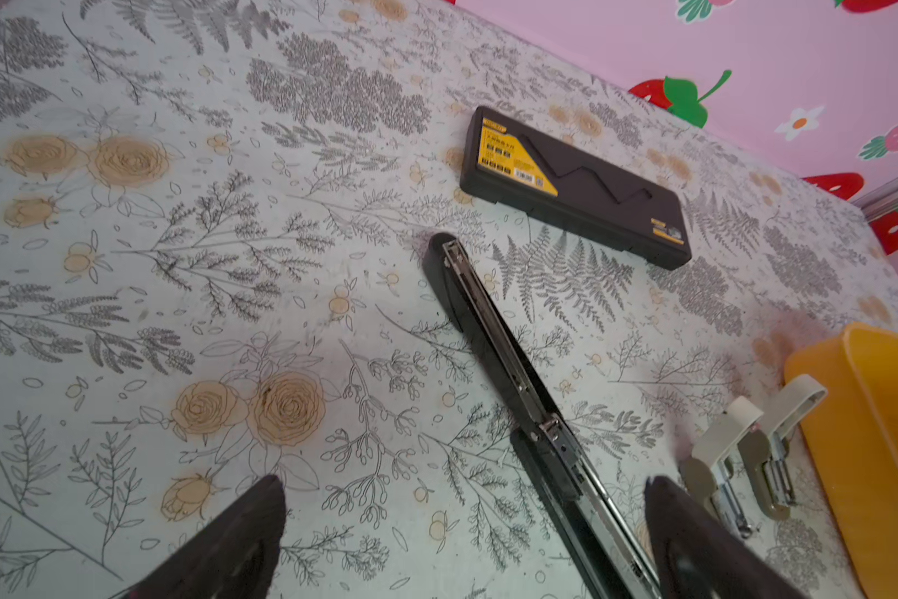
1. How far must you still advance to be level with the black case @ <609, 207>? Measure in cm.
I'd say 29.5 centimeters.
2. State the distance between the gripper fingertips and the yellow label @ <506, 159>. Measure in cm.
It measures 28.9 centimeters.
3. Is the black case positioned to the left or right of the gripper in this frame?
Right for the black case.
